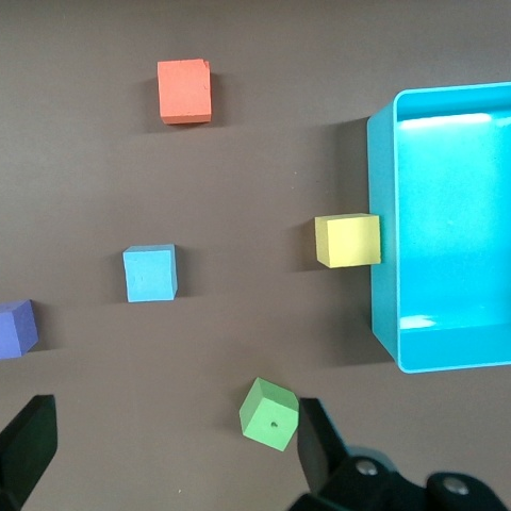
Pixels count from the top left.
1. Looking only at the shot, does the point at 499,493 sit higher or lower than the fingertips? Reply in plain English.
In the shot, the point at 499,493 appears lower than the fingertips.
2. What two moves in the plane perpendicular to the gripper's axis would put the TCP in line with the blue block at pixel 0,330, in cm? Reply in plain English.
The alignment correction needed for the blue block at pixel 0,330 in the tool frame is 24.8 cm left and 7.3 cm down.
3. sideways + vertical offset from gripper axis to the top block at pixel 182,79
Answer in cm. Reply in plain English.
The in-plane displacement from the gripper axis to the top block at pixel 182,79 amounts to 1.5 cm left and 22.7 cm up.
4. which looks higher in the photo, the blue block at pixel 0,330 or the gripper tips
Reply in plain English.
In the photo, the blue block at pixel 0,330 appears higher than the gripper tips.
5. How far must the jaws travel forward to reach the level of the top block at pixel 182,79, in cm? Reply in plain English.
Depth-wise, along the approach, the top block at pixel 182,79 lies in front of the fingers by 33.7 cm.
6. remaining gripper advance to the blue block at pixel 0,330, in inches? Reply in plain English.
Depth-wise, along the approach, the blue block at pixel 0,330 lies in front of the fingers by 13.7 in.
